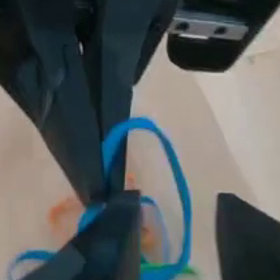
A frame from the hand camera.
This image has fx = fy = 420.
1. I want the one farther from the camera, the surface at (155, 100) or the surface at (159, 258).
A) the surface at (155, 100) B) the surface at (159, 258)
A) the surface at (155, 100)
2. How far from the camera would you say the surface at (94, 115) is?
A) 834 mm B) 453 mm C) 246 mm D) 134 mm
D) 134 mm
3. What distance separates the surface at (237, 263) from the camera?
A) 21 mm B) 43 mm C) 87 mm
C) 87 mm
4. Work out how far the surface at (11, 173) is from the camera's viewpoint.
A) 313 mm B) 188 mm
A) 313 mm
